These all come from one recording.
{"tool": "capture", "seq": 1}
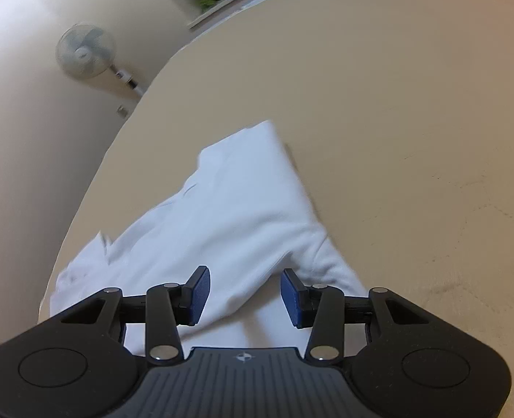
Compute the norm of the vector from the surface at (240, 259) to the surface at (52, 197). 154.0 centimeters
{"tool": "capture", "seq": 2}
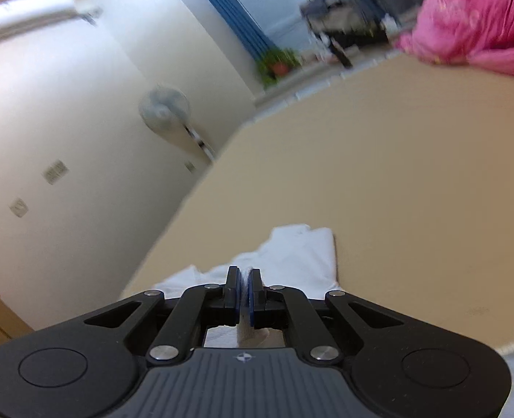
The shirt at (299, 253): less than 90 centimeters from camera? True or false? True
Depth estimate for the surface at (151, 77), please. 210.6 centimeters
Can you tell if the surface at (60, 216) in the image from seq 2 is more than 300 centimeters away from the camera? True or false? False
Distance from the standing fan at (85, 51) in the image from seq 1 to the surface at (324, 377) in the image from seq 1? 194.1 centimeters
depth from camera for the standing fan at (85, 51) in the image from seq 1 124.9 centimeters
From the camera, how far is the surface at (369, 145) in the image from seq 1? 20.4 centimeters
